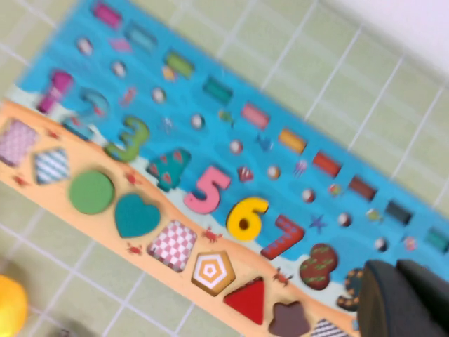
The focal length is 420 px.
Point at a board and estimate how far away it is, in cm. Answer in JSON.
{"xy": [203, 163], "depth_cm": 37.3}
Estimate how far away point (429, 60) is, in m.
0.43
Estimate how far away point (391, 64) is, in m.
0.43
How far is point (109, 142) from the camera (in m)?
0.36
